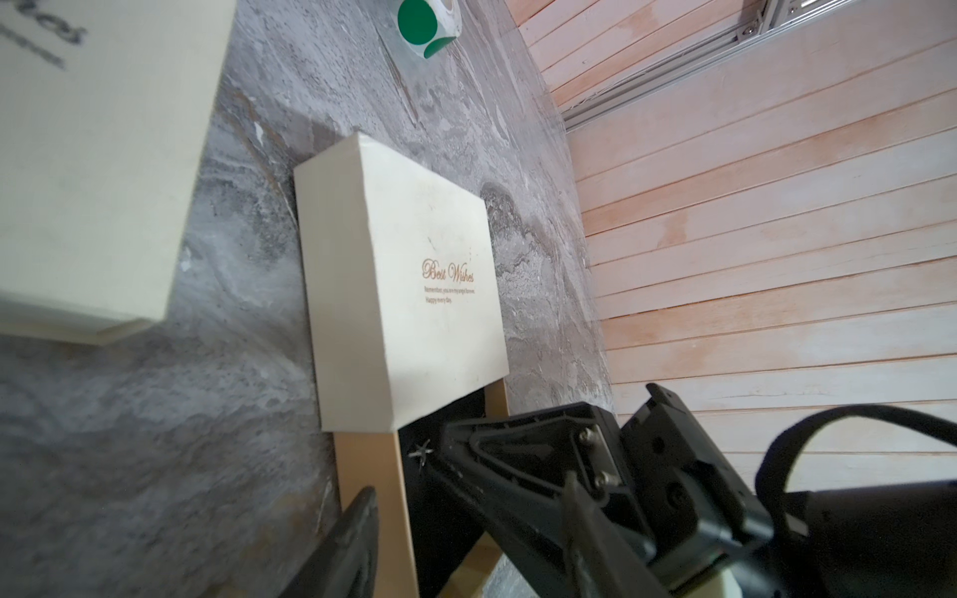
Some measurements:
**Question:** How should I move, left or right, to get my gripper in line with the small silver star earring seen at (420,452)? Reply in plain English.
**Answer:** To line up with the small silver star earring seen at (420,452), the gripper must shift left.

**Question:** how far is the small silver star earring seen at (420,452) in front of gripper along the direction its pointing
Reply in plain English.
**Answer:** Moving straight along its axis, the tool tip reaches the level of the small silver star earring seen at (420,452) after 3.2cm.

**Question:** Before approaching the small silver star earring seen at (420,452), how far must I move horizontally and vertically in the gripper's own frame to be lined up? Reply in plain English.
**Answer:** To center the small silver star earring seen at (420,452) on the tool axis, the gripper moves 1.9cm to the left and 2.1cm down.

